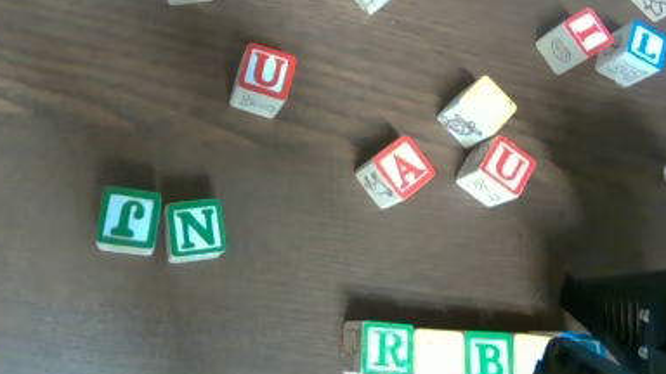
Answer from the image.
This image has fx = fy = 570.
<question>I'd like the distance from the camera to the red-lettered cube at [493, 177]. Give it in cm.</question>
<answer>34.3</answer>
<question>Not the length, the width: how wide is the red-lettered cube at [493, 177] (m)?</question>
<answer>0.038</answer>
